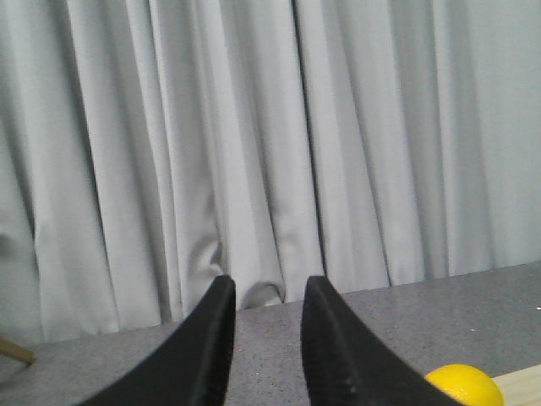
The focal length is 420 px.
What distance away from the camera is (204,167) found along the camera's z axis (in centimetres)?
75.5

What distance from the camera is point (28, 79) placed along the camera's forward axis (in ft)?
2.14

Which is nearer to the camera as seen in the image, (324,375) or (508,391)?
(324,375)

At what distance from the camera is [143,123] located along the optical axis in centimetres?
70.8

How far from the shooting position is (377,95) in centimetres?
75.9

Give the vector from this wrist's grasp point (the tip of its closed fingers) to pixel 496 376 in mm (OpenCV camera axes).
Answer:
(274, 198, 393)

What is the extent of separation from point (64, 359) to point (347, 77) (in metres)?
0.66

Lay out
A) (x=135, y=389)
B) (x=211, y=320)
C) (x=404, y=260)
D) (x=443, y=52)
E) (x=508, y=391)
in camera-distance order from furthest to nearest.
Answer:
(x=404, y=260) > (x=443, y=52) > (x=508, y=391) > (x=211, y=320) > (x=135, y=389)

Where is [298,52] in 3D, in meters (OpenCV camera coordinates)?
(0.048, -0.231, 0.725)

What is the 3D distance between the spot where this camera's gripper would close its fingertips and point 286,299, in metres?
0.70

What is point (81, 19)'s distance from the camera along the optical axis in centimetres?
65.7

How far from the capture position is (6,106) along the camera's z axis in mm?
678

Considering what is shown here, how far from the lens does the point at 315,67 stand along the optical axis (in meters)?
0.72

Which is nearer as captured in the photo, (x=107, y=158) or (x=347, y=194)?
(x=107, y=158)

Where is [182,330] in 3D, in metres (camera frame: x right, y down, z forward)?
(-0.018, 0.029, 0.083)

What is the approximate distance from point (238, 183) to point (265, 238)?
11.0cm

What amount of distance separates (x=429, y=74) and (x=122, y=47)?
0.54m

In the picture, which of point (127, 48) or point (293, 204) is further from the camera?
point (293, 204)

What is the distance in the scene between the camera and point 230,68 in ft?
2.24

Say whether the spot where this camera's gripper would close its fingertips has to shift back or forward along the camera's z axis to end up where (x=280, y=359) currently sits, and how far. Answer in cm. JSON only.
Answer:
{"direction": "forward", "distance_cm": 48.2}

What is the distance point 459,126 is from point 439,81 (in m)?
0.09

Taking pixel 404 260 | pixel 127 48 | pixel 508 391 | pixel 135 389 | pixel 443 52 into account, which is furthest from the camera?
pixel 404 260

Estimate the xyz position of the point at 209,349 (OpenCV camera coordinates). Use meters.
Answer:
(-0.012, 0.032, 0.082)

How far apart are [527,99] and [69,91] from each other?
0.81 metres

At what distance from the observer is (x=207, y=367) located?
78mm

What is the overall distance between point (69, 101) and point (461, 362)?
0.69m

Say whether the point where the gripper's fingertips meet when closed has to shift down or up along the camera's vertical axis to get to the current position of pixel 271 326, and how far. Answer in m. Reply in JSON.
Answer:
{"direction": "down", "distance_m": 0.202}
